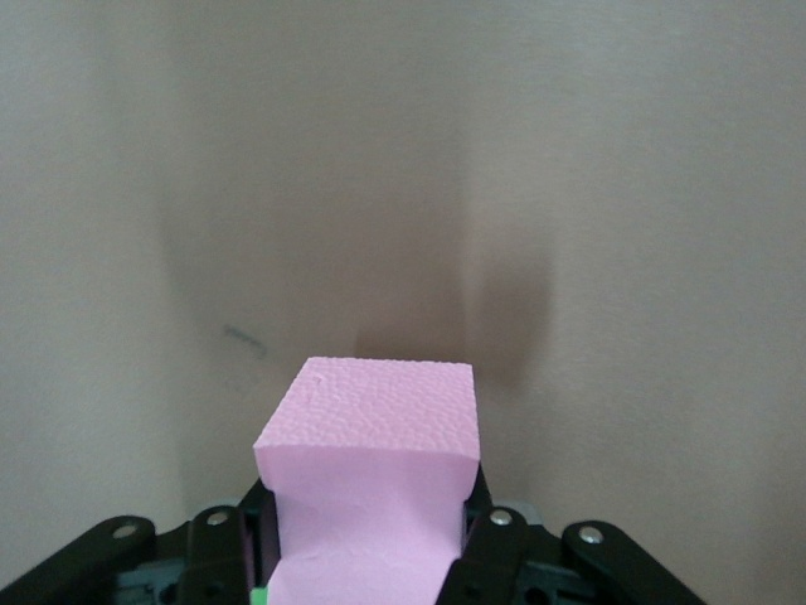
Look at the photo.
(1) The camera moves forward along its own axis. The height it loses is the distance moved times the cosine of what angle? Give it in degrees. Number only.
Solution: 13
